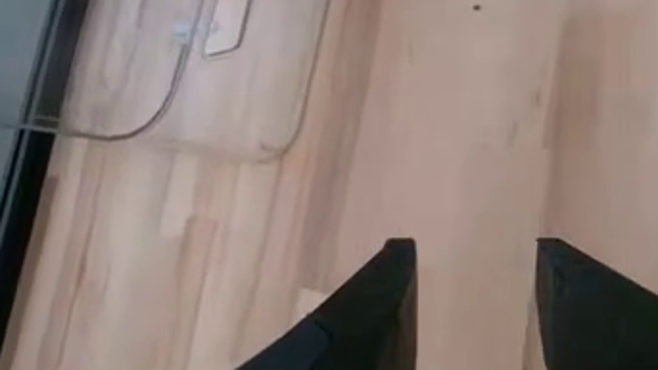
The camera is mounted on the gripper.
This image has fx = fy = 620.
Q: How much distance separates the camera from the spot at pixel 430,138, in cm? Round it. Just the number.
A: 33
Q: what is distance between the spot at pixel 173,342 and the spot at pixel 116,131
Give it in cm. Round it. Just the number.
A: 16
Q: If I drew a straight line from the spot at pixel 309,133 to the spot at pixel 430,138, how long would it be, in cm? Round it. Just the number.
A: 8
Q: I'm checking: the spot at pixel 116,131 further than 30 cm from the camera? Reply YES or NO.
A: YES.
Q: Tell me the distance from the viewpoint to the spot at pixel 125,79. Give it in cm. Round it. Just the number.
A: 48
